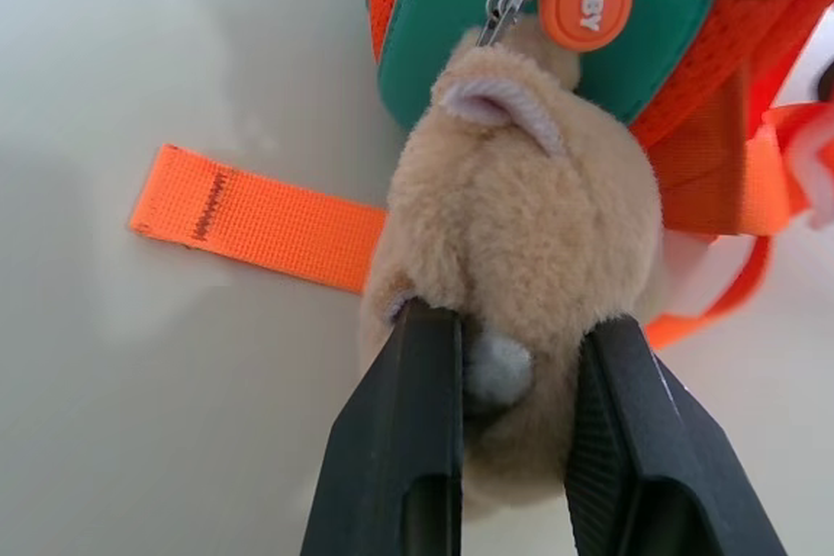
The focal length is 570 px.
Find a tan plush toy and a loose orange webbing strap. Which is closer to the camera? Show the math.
Tan plush toy: at (508, 234), depth ≈ 7.6 cm
Loose orange webbing strap: at (245, 222), depth ≈ 13.8 cm
Comparison: 7.6 < 13.8
Answer: tan plush toy
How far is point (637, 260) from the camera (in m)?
0.080
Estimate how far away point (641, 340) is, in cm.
7.4
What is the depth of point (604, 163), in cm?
8.1
